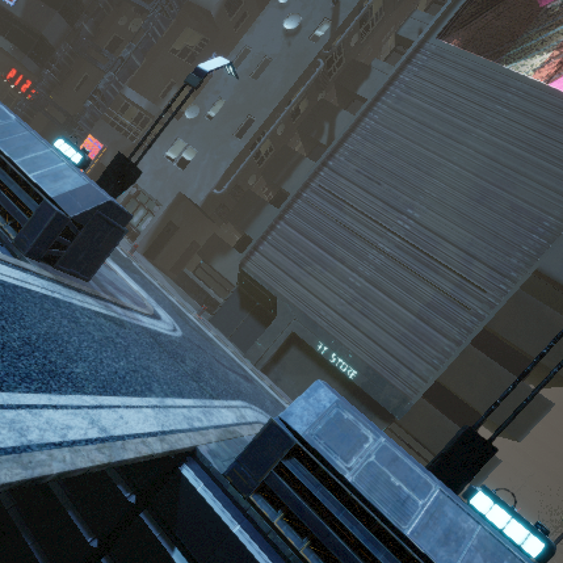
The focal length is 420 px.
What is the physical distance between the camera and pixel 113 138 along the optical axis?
2485cm

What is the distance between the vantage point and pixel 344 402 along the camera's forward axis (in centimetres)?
680

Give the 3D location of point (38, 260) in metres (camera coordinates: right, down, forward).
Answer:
(-5.20, -0.43, 8.56)

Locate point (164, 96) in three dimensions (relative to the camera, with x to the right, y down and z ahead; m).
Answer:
(-7.38, -11.31, 26.86)

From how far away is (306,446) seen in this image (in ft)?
19.7

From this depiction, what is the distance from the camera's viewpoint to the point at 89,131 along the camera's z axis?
1003 inches

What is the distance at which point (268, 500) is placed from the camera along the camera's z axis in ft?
19.4

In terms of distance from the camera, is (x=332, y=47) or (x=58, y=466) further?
(x=332, y=47)

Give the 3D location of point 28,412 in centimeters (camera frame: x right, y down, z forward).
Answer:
(-261, 135, 395)

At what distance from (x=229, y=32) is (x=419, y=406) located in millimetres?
24134

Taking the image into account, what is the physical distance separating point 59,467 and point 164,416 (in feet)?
9.35

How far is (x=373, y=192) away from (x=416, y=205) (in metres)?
1.80

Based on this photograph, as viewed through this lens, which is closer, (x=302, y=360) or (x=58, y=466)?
(x=58, y=466)

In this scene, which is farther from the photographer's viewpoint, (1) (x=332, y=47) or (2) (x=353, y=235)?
(1) (x=332, y=47)

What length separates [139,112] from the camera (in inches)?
1031

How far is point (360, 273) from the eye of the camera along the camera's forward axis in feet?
57.3

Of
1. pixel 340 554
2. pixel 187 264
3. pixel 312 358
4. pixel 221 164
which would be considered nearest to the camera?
pixel 340 554

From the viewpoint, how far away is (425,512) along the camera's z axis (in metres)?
5.64

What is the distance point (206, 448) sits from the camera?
21.3ft

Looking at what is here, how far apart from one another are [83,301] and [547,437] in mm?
80156

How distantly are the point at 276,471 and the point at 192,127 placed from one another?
69.9 ft

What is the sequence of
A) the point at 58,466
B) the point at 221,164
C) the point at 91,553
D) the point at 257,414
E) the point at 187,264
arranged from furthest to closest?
the point at 187,264
the point at 221,164
the point at 257,414
the point at 91,553
the point at 58,466

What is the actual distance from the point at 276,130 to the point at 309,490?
68.7ft
